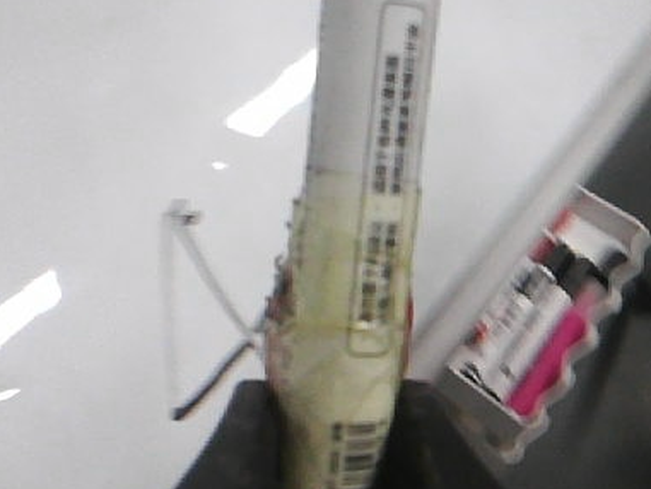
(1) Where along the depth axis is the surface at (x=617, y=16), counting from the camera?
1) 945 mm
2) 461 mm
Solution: 2
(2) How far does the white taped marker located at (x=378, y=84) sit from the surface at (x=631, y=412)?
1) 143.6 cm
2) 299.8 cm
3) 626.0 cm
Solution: 1
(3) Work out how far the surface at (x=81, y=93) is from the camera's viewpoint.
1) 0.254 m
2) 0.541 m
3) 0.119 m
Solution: 1
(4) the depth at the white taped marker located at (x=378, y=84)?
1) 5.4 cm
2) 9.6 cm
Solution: 2
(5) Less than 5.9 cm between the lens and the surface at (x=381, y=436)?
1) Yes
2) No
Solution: 2
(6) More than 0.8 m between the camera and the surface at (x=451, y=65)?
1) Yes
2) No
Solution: 2
